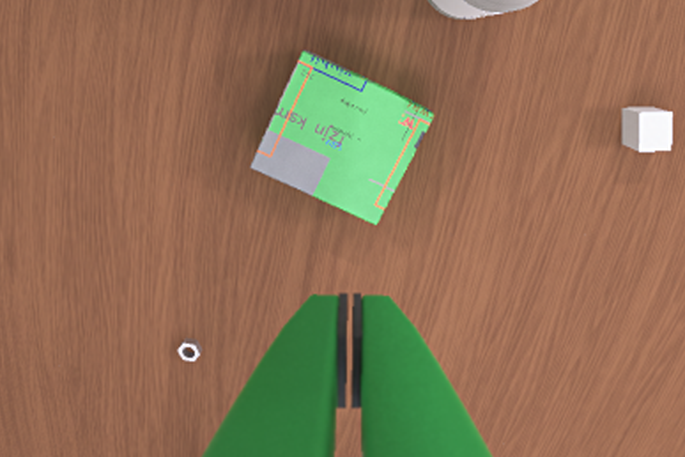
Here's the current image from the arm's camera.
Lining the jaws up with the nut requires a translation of 133mm left and 169mm down.
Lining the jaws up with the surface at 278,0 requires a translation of 48mm left and 92mm up.
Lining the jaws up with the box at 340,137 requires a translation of 7mm left and 5mm up.
